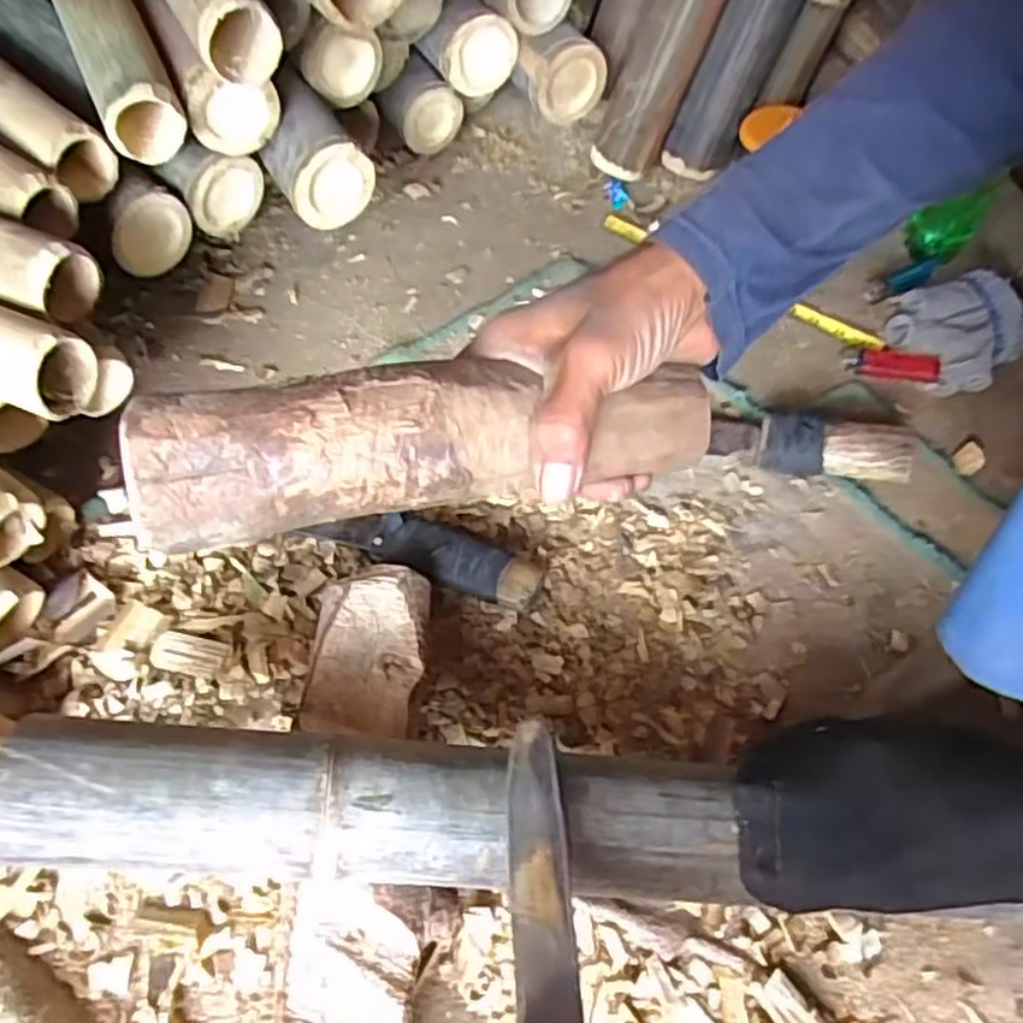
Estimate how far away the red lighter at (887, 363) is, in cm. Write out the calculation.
Edge pixels: (847, 359), (941, 370)
True size ≈ 8.5 cm
Apparent size = √((941 − 847)² + (370 − 359)²) = 95 px
Focal length ≈ 800 px
Depth = focal length × true size ÷ apparent size = 800 × 8.5 ÷ 95 = 71.6 cm
